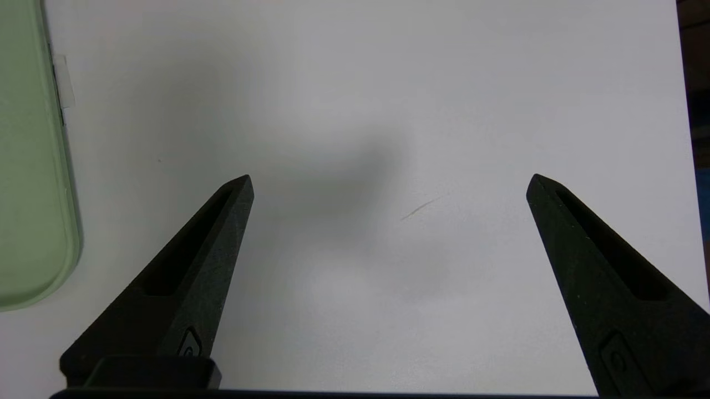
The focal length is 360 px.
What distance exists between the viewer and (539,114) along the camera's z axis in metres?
0.238

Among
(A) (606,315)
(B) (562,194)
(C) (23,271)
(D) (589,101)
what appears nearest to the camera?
(A) (606,315)

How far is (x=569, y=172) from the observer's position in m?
0.239

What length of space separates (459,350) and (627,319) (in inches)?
7.03

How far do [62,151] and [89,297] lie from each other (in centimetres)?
8.7

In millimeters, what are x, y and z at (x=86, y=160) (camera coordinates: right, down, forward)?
(-160, -25, 211)

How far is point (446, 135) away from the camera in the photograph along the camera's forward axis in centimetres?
23.2

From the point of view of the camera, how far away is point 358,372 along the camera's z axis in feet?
0.739

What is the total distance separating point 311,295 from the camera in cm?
22.3

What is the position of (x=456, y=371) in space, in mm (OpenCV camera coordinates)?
(64, 110, 231)

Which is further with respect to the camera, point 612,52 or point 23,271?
point 612,52

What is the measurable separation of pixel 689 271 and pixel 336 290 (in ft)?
0.801

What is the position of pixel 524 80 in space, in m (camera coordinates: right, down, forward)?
(0.110, -0.081, 0.237)

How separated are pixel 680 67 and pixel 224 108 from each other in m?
0.310

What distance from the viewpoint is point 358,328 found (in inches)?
8.87

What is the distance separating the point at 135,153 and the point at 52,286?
8.8 cm

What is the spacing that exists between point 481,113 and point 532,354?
0.162m

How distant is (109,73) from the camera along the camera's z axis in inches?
8.36

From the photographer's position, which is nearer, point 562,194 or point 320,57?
point 562,194

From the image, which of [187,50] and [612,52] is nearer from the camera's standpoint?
[187,50]

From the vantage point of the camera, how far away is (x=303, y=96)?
223 millimetres

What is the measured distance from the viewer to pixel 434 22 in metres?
0.232

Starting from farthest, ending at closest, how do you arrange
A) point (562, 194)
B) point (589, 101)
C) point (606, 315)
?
1. point (589, 101)
2. point (562, 194)
3. point (606, 315)
